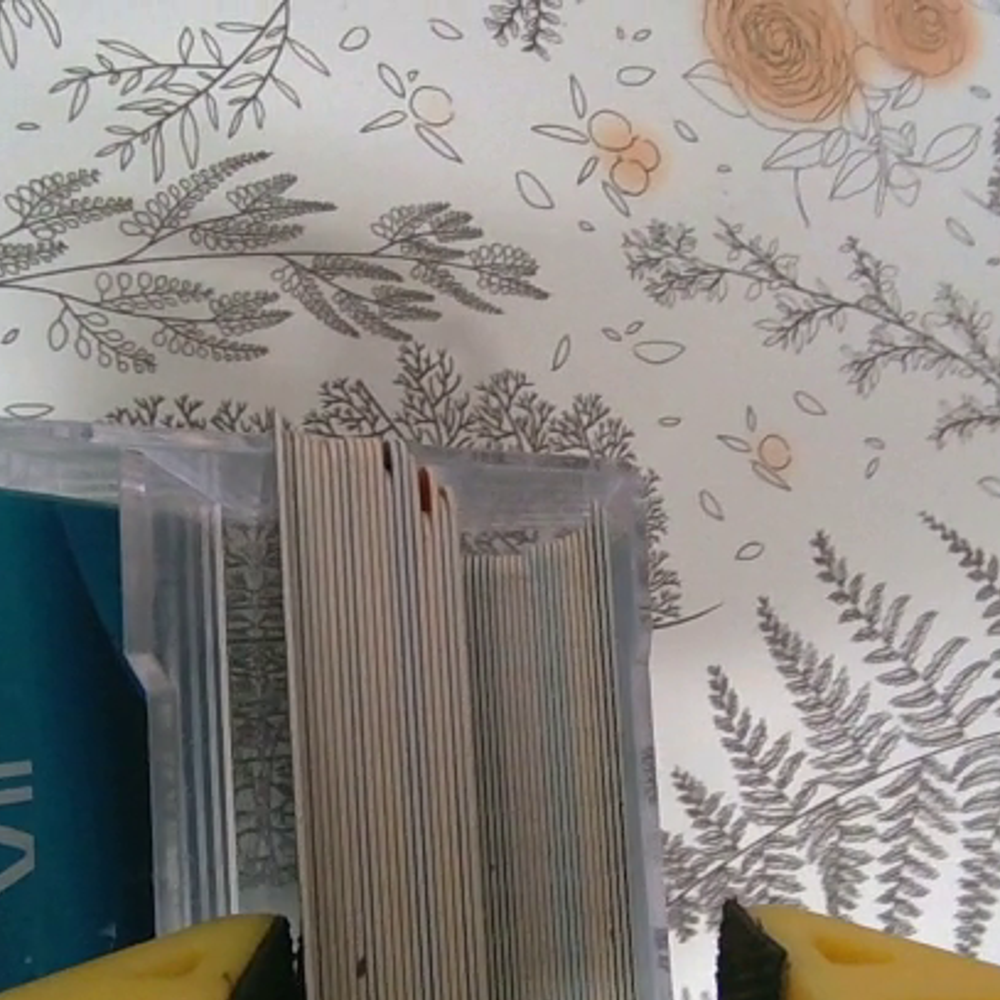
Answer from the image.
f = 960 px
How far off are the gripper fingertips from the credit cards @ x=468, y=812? 1.4 cm.
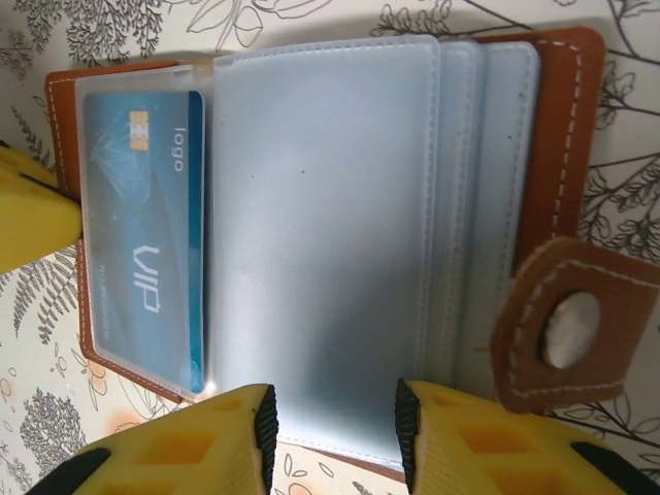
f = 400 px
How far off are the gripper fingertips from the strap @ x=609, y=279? 6.1 cm.
